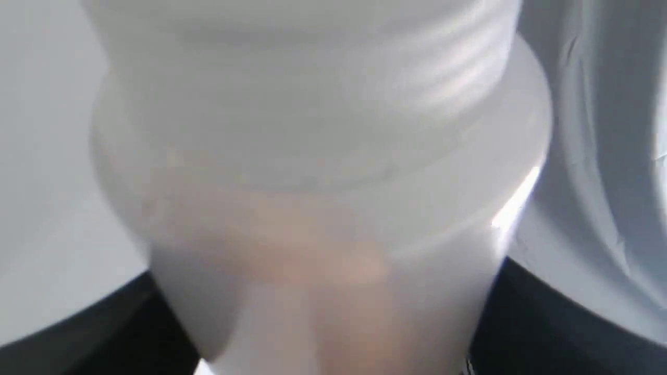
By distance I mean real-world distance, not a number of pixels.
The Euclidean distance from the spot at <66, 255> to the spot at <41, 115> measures 0.085 m.
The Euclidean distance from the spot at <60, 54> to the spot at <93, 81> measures 0.026 m.
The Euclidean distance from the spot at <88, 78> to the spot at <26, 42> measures 0.042 m.
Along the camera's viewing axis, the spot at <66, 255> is 0.282 m out.
